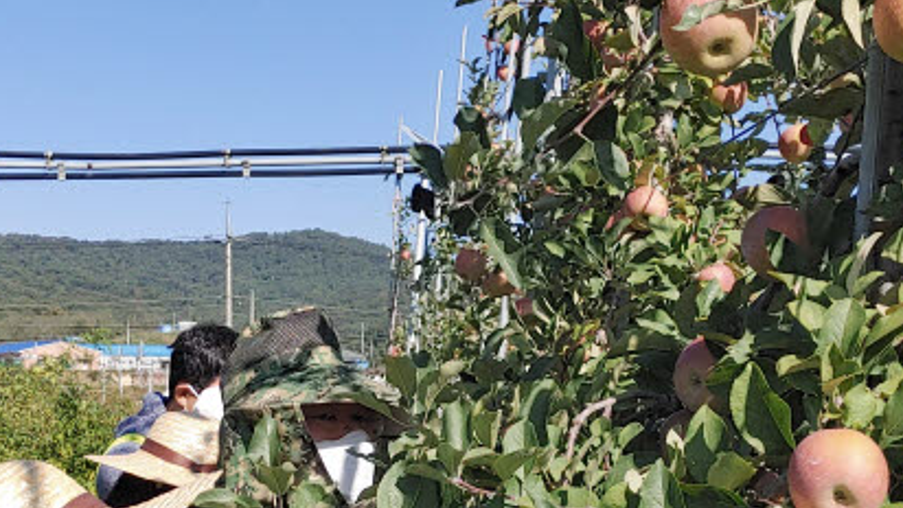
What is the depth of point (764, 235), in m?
1.380
